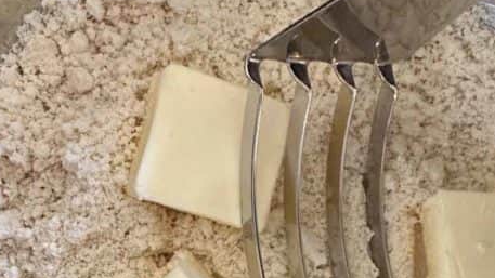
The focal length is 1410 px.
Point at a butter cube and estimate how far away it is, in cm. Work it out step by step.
Position in the image: (204, 146)
Edge pixels: (153, 80), (264, 223)
Apparent size = sqrt((264 - 153)**2 + (223 - 80)**2) = 181 px
Actual size ~ 4.0 cm
Depth = focal length * actual size / apparent size = 1410 * 4.0 / 181 = 31.2 cm
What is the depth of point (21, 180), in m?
0.314
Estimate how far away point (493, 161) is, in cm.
33.6
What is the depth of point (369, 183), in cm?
32.9
